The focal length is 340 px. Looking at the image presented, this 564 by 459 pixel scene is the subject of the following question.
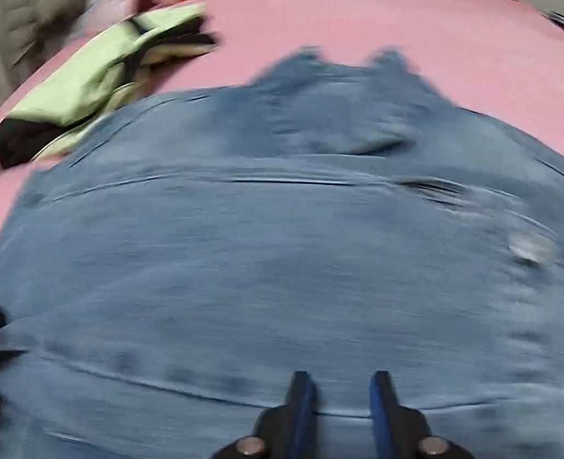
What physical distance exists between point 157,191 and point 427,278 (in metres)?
0.153

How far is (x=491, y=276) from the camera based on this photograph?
0.131 meters

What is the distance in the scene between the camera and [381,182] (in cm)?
17.4

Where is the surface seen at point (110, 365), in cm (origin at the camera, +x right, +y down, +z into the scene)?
(-7.2, 5.0, 11.5)

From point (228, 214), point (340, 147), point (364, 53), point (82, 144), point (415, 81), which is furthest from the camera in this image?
point (364, 53)

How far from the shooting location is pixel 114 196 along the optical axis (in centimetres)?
19.8

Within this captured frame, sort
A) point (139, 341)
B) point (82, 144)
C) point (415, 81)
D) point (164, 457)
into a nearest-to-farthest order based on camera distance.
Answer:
point (164, 457) → point (139, 341) → point (415, 81) → point (82, 144)

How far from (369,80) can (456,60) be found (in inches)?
7.77

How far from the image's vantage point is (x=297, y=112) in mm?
244

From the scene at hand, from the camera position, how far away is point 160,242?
0.531 feet

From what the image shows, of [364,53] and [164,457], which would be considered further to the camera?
[364,53]

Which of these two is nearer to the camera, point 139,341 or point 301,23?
point 139,341

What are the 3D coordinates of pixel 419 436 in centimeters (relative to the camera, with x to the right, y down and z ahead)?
(3.4, 5.3, 6.9)

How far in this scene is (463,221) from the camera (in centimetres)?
15.3

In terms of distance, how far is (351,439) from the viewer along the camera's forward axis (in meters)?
0.092

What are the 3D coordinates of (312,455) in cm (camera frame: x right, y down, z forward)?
(0.8, 7.4, 9.2)

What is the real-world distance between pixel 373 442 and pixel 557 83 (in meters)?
0.502

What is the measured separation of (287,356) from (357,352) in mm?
26

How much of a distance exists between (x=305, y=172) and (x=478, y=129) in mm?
137

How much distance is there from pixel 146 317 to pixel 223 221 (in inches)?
2.33

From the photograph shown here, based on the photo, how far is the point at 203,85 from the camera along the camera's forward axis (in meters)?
0.342

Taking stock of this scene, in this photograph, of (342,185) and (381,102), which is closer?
(342,185)

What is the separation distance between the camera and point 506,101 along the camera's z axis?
27.0cm
